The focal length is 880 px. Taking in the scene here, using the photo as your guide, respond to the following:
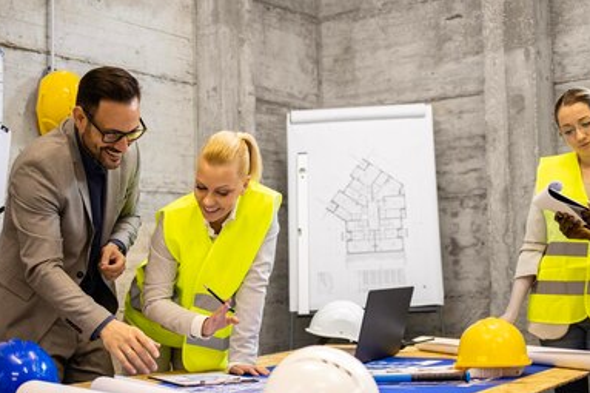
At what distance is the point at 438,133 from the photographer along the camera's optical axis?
17.9 ft

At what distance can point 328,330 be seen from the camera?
454 centimetres

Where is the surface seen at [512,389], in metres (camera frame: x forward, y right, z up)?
(2.63, 0.66, -0.58)

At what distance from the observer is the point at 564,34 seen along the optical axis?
5103 millimetres

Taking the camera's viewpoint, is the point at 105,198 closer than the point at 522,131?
Yes

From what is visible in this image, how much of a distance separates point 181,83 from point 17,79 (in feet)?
3.58

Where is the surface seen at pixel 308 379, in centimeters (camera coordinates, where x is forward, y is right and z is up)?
(201, 3, -42)

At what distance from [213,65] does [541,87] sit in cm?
185

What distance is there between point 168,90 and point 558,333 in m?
2.44

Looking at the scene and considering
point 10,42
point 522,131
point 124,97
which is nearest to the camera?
point 124,97

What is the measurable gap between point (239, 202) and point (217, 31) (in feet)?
6.54

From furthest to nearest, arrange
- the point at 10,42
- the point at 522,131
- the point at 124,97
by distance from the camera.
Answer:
the point at 522,131, the point at 10,42, the point at 124,97

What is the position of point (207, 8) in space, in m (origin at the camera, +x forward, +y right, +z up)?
(5.00, -0.49, 1.05)

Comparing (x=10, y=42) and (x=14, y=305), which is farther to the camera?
(x=10, y=42)

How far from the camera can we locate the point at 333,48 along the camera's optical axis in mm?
5926

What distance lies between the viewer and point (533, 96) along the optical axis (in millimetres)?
4923

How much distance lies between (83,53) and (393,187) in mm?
1904

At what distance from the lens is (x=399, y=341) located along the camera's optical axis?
3.58 meters

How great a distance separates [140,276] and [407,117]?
2.41 metres

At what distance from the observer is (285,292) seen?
552 centimetres

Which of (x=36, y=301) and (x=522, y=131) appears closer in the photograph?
(x=36, y=301)

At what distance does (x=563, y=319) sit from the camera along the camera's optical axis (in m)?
3.48

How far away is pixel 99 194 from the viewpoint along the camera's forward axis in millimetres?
3069
